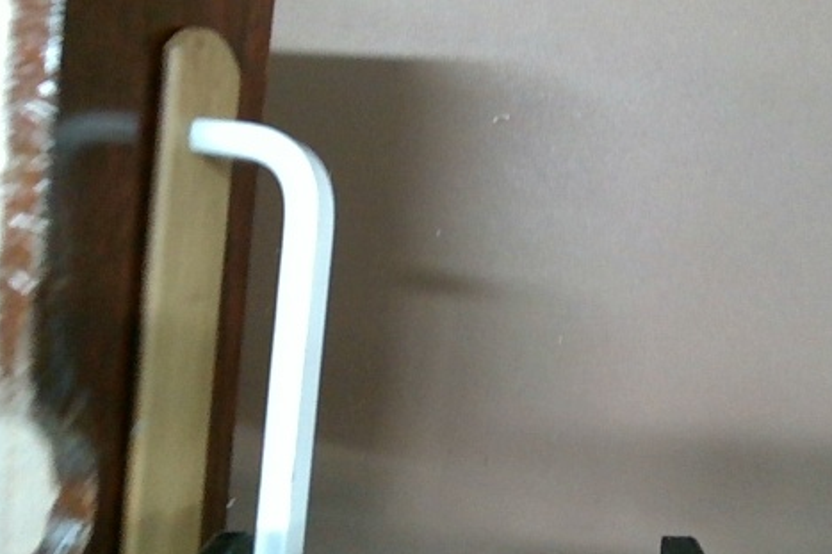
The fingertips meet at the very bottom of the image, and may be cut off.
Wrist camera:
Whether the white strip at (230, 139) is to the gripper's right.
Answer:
nope
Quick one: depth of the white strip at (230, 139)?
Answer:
15.1 cm
